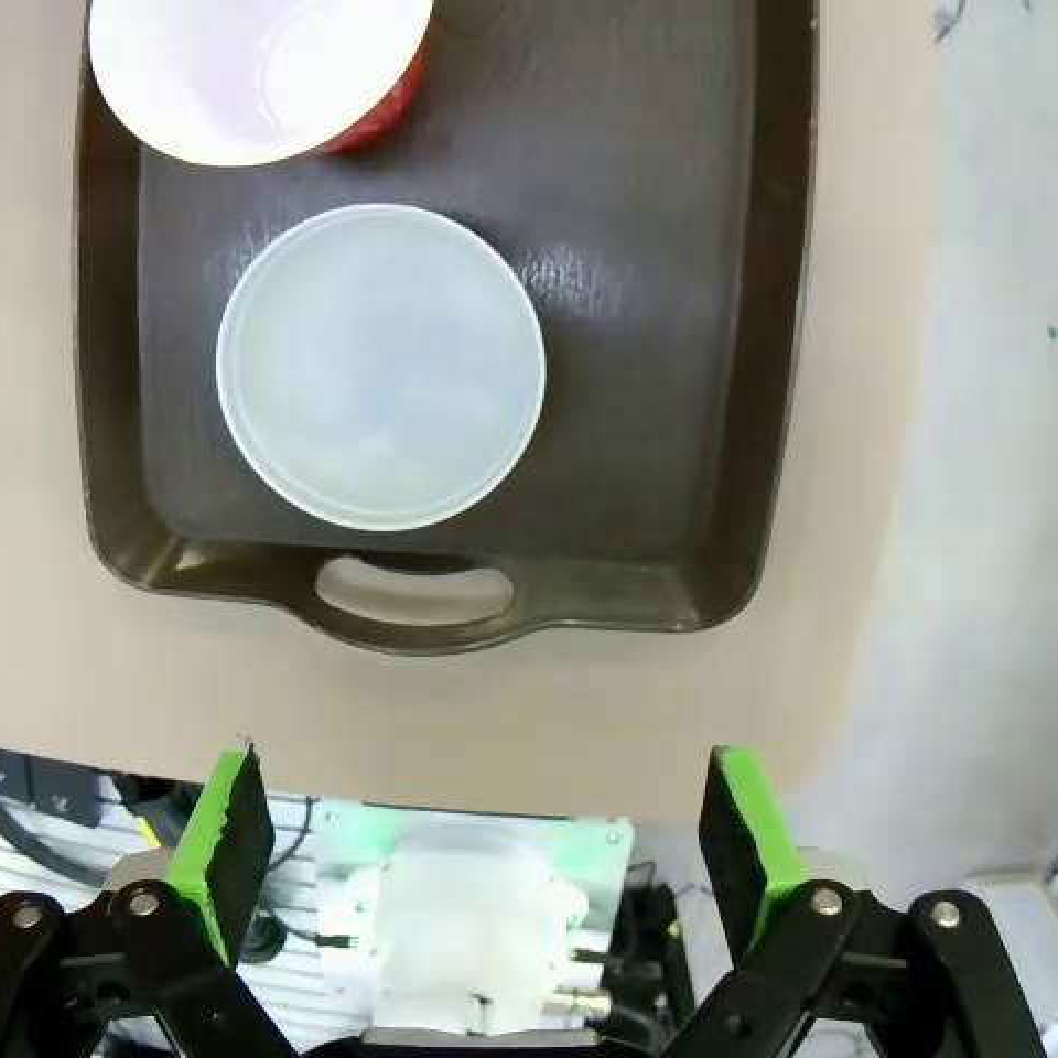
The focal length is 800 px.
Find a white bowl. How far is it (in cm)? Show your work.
Pixel: (380, 351)
Endpoints: (217, 368), (545, 368)
Size in pixels = 545 - 217 = 328 px
Physical size ≈ 11.5 cm
Depth = focal length · physical size / size in pixels = 800 · 11.5 / 328 = 28.0 cm
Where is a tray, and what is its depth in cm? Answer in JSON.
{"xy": [624, 142], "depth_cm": 28.1}
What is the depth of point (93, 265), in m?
0.29
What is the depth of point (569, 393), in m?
0.32
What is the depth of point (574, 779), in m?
0.39
